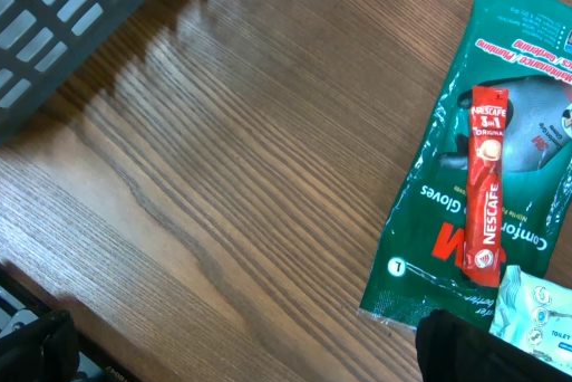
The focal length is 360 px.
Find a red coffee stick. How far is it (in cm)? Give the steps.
Location: (488, 112)
Edge pixels: (481, 283), (490, 88)
Size in pixels = √((490 − 481)² + (283 − 88)²) = 195 px
Physical size ≈ 15.3 cm
Distance = focal length × physical size / size in pixels = 360 × 15.3 / 195 = 28.2 cm
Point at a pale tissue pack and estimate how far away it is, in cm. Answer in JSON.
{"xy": [550, 320], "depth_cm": 26.6}
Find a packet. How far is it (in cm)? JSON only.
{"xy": [531, 51], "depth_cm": 28.6}
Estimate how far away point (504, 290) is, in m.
0.274
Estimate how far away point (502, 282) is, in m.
0.275
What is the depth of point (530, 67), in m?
0.286
